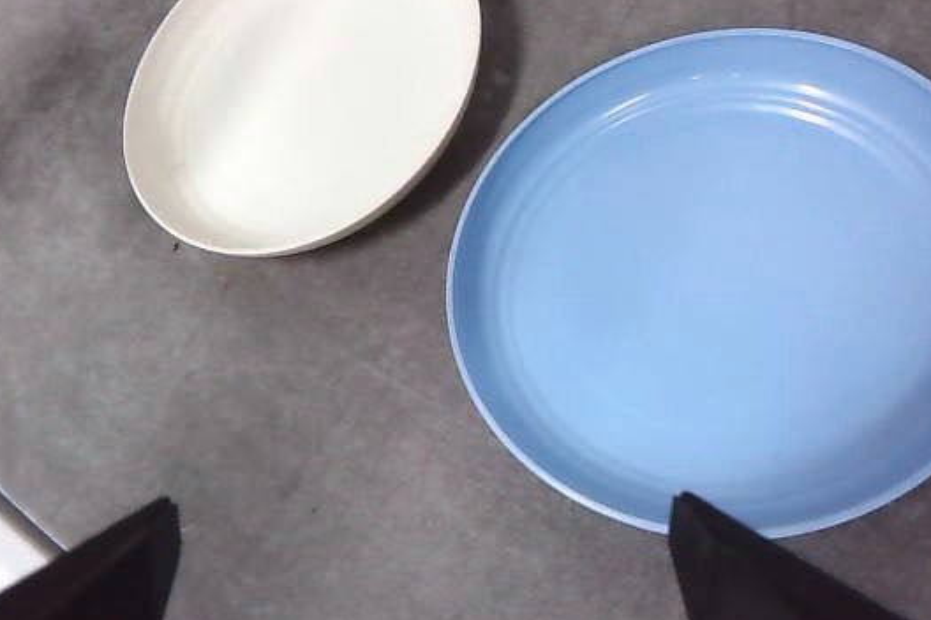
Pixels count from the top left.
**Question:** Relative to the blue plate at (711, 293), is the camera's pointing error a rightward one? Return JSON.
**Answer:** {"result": "no"}

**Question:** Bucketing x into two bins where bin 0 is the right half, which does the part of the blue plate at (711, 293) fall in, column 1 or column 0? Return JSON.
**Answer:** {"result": "column 0"}

